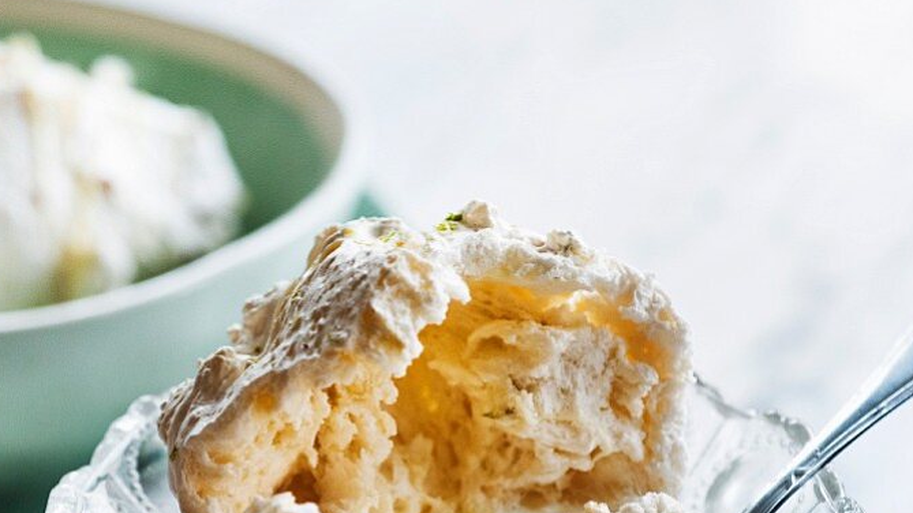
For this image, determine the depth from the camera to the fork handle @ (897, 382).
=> 44.3 cm.
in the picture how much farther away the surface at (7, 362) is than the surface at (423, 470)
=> 10.2 cm.
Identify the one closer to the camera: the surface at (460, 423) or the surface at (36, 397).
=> The surface at (460, 423).
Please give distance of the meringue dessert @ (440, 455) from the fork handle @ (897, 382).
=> 7.8 cm.
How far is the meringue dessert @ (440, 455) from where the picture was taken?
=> 44.4 cm.
